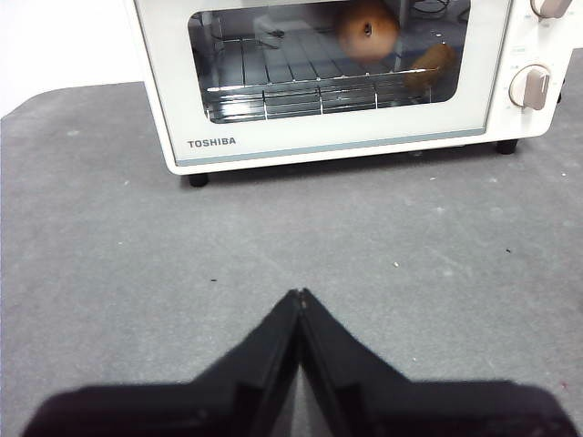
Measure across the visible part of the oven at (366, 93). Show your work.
True span ≈ 35.6 cm
Edge pixels: (148, 93), (560, 93)
Apparent span = 560 - 148 = 412 px
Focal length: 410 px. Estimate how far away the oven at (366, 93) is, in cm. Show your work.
Distance = focal length · true span / apparent span = 410 · 35.6 / 412 = 35.4 cm
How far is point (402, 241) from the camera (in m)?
0.32
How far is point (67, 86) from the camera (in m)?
0.71
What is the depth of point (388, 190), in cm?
38.3
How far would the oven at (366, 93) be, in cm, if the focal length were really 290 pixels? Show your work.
Distance = focal length · true span / apparent span = 290 · 35.6 / 412 = 25.1 cm
